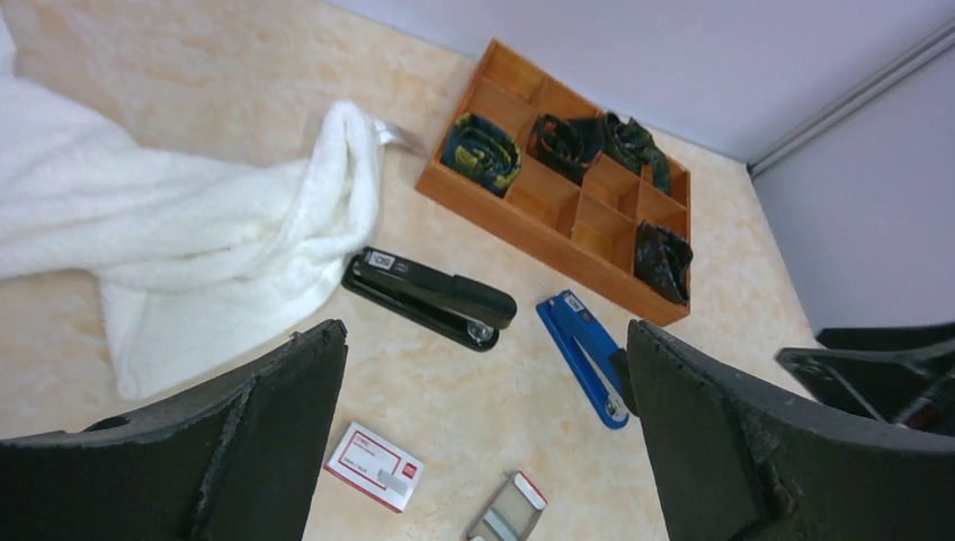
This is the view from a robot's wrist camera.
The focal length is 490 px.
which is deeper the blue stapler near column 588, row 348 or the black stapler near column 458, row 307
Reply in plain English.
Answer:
I'd go with the blue stapler.
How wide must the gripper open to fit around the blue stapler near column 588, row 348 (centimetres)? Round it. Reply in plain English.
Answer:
The blue stapler near column 588, row 348: about 5 cm.
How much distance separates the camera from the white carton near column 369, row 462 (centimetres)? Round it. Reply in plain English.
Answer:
Depth: 36 cm.
